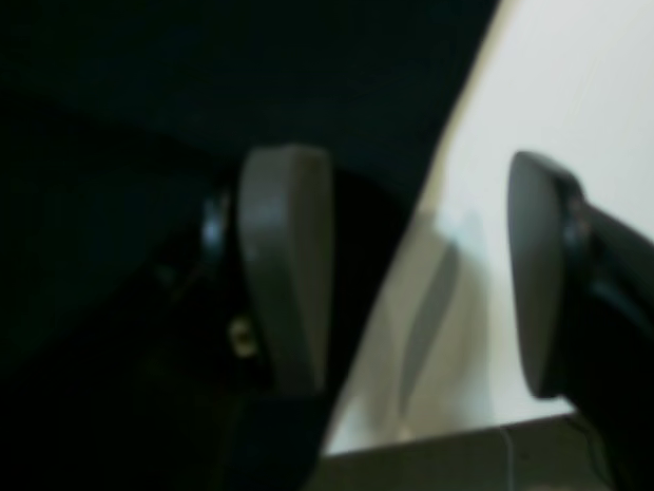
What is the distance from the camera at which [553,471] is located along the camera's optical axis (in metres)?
0.894

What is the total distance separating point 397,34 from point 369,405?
0.082m

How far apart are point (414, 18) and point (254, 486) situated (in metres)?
0.108

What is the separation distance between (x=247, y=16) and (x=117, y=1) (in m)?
0.025

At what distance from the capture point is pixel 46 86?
123mm

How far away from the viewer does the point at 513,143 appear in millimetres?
123

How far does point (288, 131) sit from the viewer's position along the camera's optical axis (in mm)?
124

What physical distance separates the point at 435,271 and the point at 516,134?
3.5cm

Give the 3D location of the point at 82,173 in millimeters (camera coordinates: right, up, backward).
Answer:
(-49, 15, -126)

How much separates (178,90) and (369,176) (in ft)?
0.139

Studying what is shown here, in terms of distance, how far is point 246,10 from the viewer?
0.121 metres

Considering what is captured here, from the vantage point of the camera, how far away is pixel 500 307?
12.8cm

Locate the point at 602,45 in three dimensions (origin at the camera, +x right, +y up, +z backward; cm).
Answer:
(6.1, 4.5, -12.0)

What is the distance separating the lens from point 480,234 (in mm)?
126

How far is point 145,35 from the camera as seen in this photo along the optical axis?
122 mm

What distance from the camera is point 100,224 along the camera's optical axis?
128 mm

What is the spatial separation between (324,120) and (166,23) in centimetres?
3.6

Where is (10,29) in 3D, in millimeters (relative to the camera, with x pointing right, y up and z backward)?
(-60, 42, -121)
